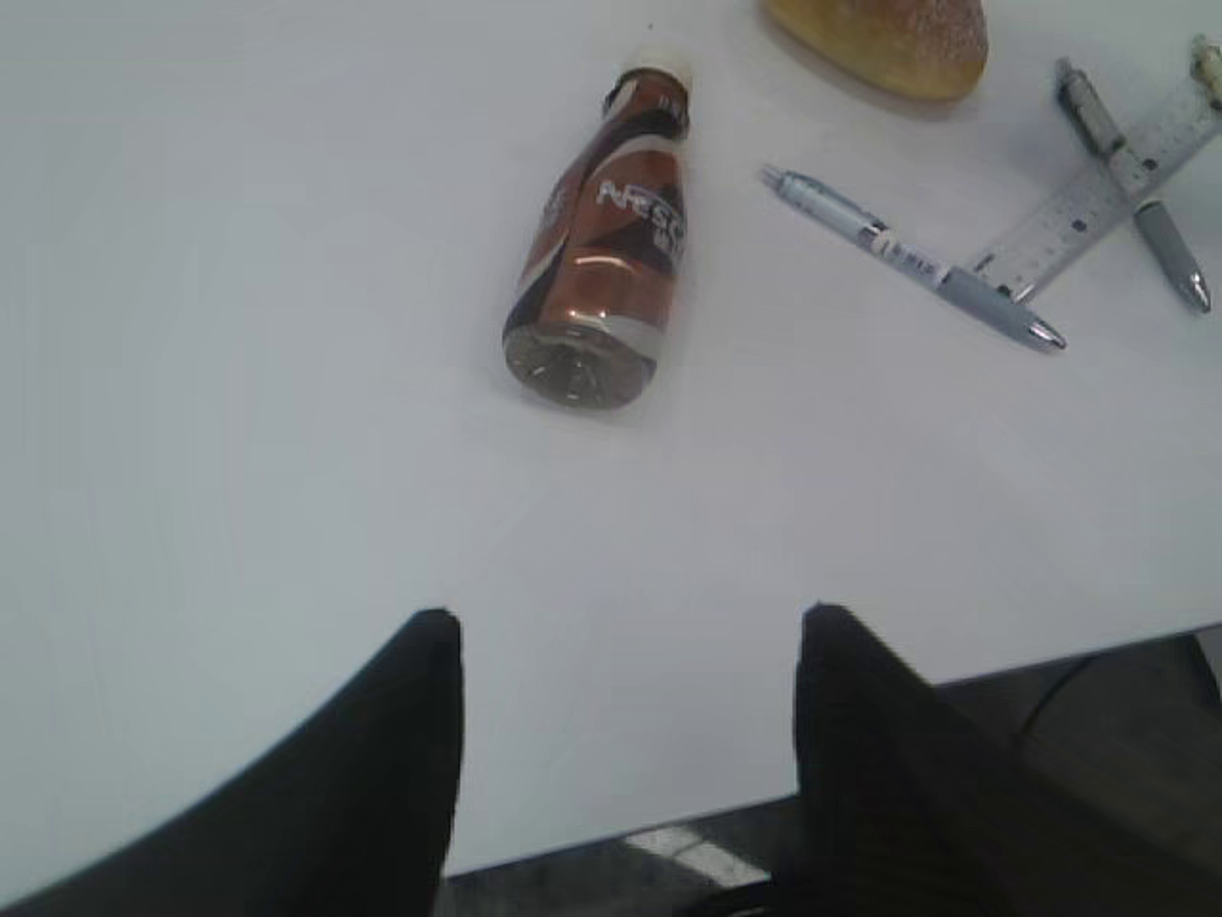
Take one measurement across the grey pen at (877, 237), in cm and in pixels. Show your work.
True span ≈ 14.8 cm
Opposite edges: (763, 168), (1061, 348)
Span in pixels = √((1061 − 763)² + (348 − 168)²) = 348 px
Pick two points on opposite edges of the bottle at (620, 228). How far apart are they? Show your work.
True span ≈ 5.5 cm
Opposite edges: (546, 203), (682, 249)
Span in pixels = √((682 − 546)² + (249 − 203)²) = 144 px
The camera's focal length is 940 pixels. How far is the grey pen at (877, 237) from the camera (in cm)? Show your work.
Depth = focal length × true span / span in pixels = 940 × 14.8 / 348 = 40.0 cm
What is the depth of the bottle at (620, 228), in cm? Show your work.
Depth = focal length × true span / span in pixels = 940 × 5.5 / 144 = 35.9 cm
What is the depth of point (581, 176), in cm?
35.8
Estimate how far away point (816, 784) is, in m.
0.109
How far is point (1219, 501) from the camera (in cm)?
37.1
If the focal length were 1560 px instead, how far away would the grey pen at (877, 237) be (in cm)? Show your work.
Depth = focal length × true span / span in pixels = 1560 × 14.8 / 348 = 66.3 cm
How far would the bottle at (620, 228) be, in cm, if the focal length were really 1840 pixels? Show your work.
Depth = focal length × true span / span in pixels = 1840 × 5.5 / 144 = 70.3 cm
